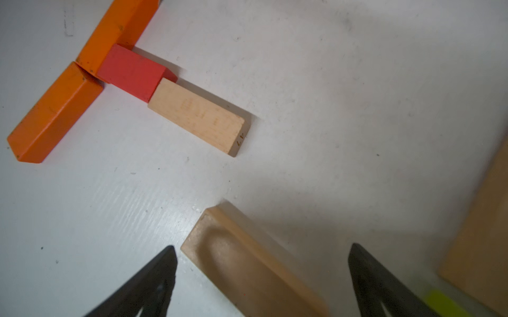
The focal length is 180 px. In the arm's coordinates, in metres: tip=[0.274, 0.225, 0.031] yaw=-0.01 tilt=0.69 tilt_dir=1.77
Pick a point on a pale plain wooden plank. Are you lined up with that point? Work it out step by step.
Pale plain wooden plank: at (242, 263)
Going straight down, the gripper lands at: (261, 251)
Offset right in the image: about -0.012 m
Offset up in the image: about -0.006 m
Image right, in the arm's axes = (cos(yaw), sin(yaw)) = (cos(-0.01), sin(-0.01)) = (1.000, -0.010)
Image up, in the arm's axes = (-sin(yaw), cos(yaw)) = (0.010, 1.000)
Move = offset right * image right + offset up * image up = -0.012 * (1.000, -0.010) + (-0.006) * (0.010, 1.000) = (-0.012, -0.006) m
Goal = tip + move = (0.274, 0.225) + (-0.012, -0.006) = (0.262, 0.219) m
Distance to move = sqrt((-0.012)^2 + (-0.006)^2) = 0.013 m
Lined up (within 0.02 m)? 0.013 < 0.02, so yes
